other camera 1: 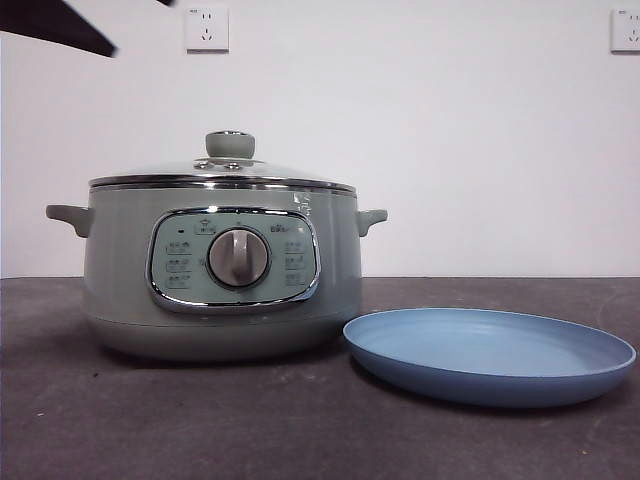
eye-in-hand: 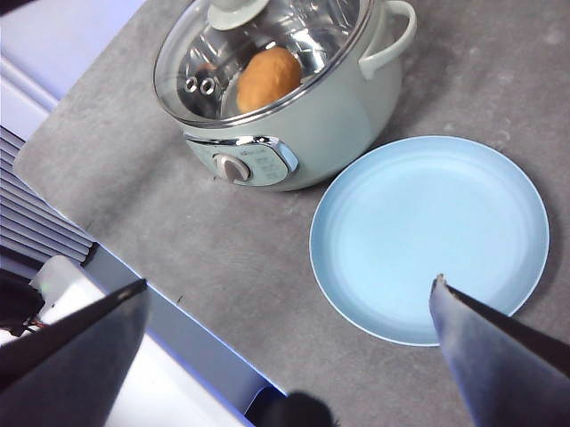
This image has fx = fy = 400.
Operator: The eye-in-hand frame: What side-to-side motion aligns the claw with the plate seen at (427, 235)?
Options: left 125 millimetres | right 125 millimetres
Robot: right 125 millimetres
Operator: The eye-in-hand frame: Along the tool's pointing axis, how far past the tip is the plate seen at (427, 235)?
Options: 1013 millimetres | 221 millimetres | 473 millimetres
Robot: 221 millimetres
